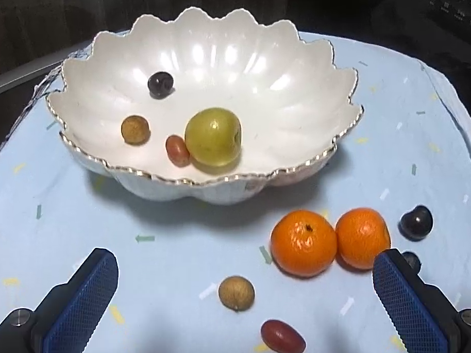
Q1. Which is nearest the camera out of the white scalloped bowl near x=290, y=98 and the green fruit near x=213, y=131?
A1. The closer one is the green fruit.

Q2. I want to know how far the white scalloped bowl near x=290, y=98 is from the dark cherry near x=416, y=224. Report lengths in cm. Round it.
A2. It comes to 19 centimetres.

Q3. For my lab report, what is the width of the green fruit near x=213, y=131 (cm)? Round it.
A3. 4 centimetres

